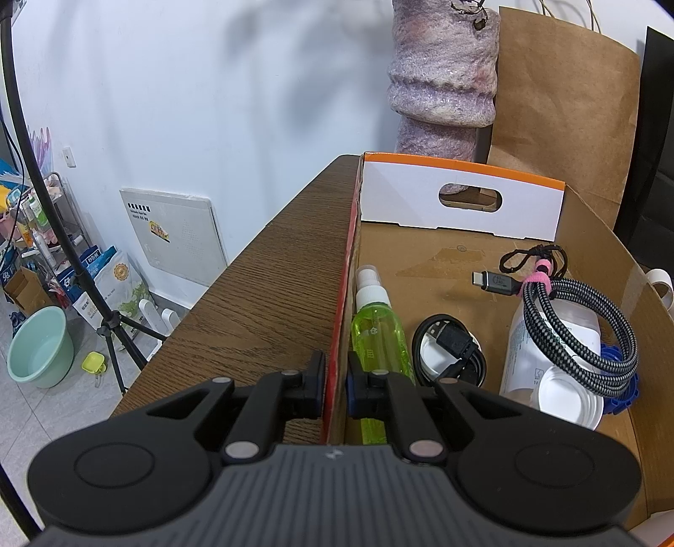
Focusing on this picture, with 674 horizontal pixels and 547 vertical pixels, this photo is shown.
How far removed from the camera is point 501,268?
0.261 meters

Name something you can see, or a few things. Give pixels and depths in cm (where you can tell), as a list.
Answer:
- white bottle [548,362]: 13.6 cm
- braided cable [590,333]
- cardboard box [337,370]
- green spray bottle [377,333]: 18.5 cm
- black cable coil [451,349]

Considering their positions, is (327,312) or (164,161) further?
(164,161)

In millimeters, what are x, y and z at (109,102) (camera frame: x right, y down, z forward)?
(-622, -490, 593)

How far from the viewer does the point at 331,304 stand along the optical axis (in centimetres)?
23.8

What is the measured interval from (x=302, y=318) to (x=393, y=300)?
0.231 feet

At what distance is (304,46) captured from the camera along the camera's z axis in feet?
1.293

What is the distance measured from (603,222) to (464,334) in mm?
186

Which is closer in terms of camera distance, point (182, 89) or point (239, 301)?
point (239, 301)

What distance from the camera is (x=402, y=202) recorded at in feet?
0.962

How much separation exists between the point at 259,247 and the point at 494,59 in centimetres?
33.3

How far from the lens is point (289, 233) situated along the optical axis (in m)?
0.310

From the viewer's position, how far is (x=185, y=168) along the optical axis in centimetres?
65.7

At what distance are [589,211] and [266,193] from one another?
1.856 feet

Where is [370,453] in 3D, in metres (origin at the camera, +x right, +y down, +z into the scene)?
(0.007, 0.035, 0.056)

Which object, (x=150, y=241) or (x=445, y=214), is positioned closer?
(x=445, y=214)

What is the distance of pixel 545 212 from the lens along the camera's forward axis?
276 millimetres

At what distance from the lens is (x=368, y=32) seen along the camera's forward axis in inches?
13.75
